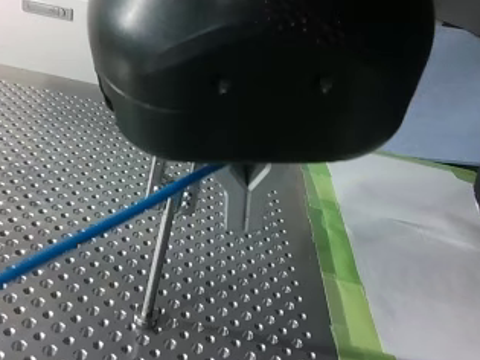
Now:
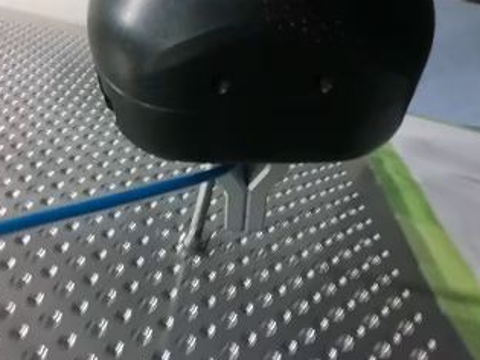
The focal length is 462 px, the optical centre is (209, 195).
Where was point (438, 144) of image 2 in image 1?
[379, 185]
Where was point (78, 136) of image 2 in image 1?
[55, 216]
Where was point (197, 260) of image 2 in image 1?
[146, 339]
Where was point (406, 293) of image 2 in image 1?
[313, 355]
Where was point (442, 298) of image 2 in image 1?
[343, 356]
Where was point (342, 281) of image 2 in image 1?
[263, 347]
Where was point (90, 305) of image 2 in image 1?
out of view
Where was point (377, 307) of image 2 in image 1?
out of view
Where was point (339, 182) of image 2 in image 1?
[277, 242]
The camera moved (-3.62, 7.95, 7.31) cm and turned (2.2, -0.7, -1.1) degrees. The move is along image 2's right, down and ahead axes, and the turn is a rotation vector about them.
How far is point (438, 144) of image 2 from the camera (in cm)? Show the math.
Match in image 1: (379, 185)
Lens distortion: small
With the camera's turn undone = (379, 185) rotated by (-2.2, 0.7, 1.1) degrees = (385, 206)
Parallax in y = 206 − 144 = 62 px
Pixels from centre = 206 − 195 = 11 px
Depth = (focal length × move down − pixels from centre × move ahead) ÷ parallax = (462 × 7.95 − 11 × 7.31) ÷ 62 = (3672.9 − 80.41) ÷ 62 = 3592.49 ÷ 62 = 57.9 cm
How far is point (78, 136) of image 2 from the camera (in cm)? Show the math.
Match in image 1: (55, 216)
Lens distortion: small
With the camera's turn undone = (55, 216) rotated by (-2.2, 0.7, 1.1) degrees = (60, 231)
Parallax in y = 231 − 136 = 95 px
Pixels from centre = 231 − 195 = 36 px
Depth = (focal length × move down − pixels from centre × move ahead) ÷ parallax = (462 × 7.95 − 36 × 7.31) ÷ 95 = (3672.9 − 263.16) ÷ 95 = 3409.74 ÷ 95 = 35.9 cm
